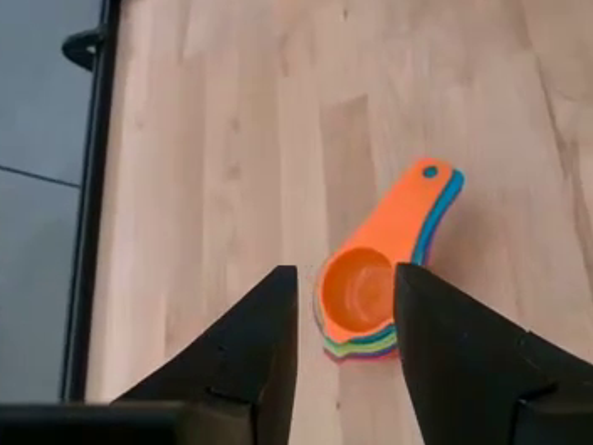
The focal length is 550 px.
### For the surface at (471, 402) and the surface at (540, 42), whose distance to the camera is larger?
surface at (540, 42)

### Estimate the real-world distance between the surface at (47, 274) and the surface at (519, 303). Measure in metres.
2.236

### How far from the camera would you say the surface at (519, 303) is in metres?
0.365

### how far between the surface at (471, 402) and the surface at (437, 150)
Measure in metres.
0.375

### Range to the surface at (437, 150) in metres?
0.426

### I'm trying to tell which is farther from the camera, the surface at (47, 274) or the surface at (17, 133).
surface at (17, 133)

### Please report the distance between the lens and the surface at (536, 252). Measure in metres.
0.367

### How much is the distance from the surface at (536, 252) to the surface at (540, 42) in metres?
0.162

